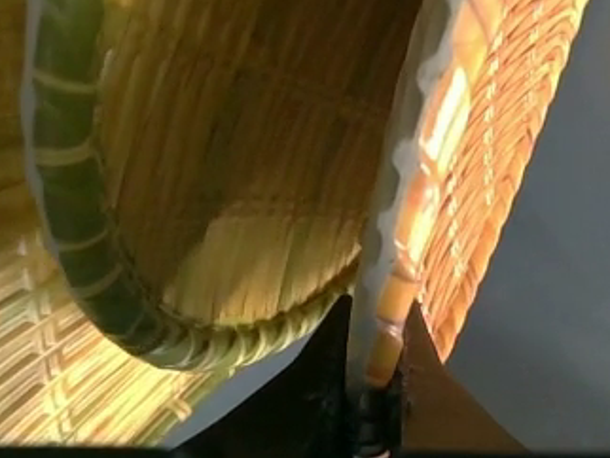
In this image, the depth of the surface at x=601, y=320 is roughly 11.8 in.
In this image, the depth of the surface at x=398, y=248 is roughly 3.7 in.
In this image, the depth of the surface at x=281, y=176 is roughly 6.3 in.
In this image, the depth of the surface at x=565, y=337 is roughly 12.2 in.
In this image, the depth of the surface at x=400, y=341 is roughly 4.1 in.
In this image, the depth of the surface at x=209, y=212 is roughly 5.6 in.
